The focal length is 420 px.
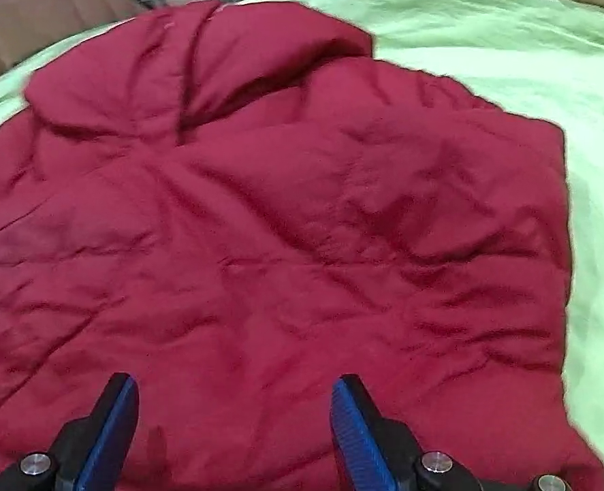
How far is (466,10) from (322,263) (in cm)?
28.8

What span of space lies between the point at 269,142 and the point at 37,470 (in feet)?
0.521

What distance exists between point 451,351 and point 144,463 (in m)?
0.116

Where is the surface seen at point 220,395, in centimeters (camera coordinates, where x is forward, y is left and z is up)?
(14.2, 2.8, -5.3)

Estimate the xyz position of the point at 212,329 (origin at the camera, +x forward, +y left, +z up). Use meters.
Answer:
(0.158, 0.034, -0.033)

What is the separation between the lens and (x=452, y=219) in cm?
16.0

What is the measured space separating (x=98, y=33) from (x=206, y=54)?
0.657 feet

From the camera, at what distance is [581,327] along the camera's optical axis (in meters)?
0.177

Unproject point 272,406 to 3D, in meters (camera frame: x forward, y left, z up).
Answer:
(0.138, 0.009, -0.055)

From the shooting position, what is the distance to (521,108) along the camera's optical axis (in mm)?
260

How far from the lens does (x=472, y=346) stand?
142 millimetres

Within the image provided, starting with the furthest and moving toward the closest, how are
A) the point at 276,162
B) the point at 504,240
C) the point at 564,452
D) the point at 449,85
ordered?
the point at 449,85
the point at 276,162
the point at 504,240
the point at 564,452

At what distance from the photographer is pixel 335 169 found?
17.5 centimetres

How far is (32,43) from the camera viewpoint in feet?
1.151

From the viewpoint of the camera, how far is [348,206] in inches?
6.76

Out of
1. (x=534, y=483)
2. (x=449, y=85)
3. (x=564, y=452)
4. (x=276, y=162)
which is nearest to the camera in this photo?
(x=534, y=483)

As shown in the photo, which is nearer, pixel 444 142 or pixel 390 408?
pixel 390 408

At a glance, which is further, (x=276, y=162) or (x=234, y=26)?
(x=234, y=26)

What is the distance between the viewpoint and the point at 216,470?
123 millimetres

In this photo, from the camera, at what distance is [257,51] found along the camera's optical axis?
23.0 cm

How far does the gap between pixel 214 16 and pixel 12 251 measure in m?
0.195

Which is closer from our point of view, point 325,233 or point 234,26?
point 325,233

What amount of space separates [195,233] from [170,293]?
0.102 feet
